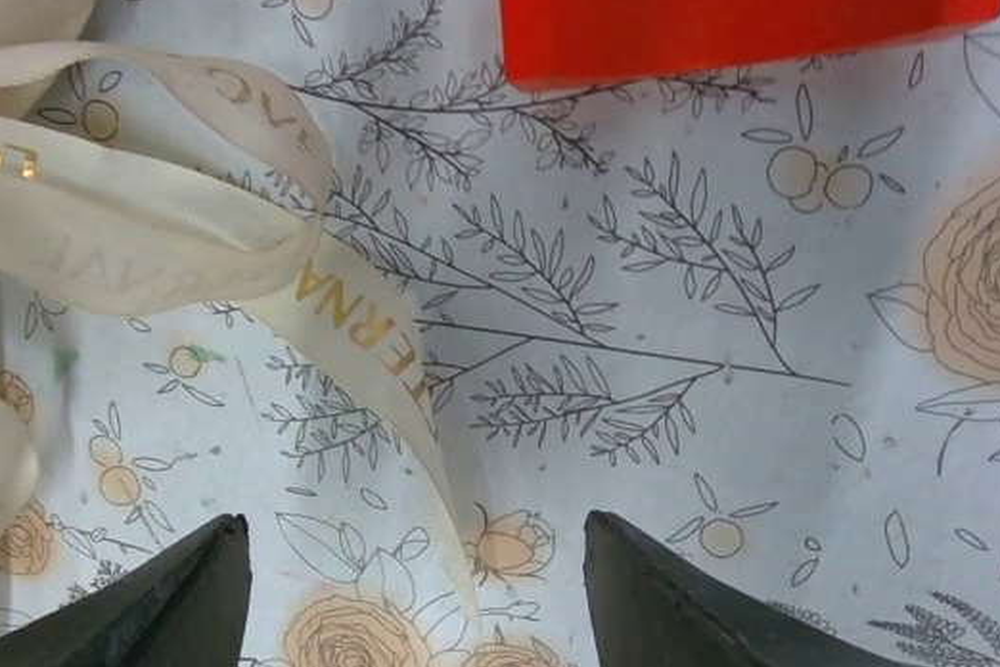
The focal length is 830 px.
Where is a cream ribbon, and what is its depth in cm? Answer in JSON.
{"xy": [133, 238], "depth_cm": 18.3}
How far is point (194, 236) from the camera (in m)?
0.190
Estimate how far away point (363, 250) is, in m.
0.183
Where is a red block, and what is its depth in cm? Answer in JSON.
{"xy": [617, 20], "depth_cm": 14.1}
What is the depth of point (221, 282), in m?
0.190
